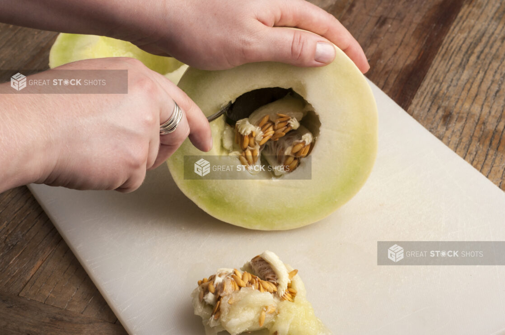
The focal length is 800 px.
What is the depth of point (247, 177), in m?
0.587
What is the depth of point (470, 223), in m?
0.610
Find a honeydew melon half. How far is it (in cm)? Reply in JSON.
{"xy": [326, 154], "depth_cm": 57.6}
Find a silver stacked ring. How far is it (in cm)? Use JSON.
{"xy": [171, 121], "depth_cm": 51.2}
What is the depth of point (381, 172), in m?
0.653
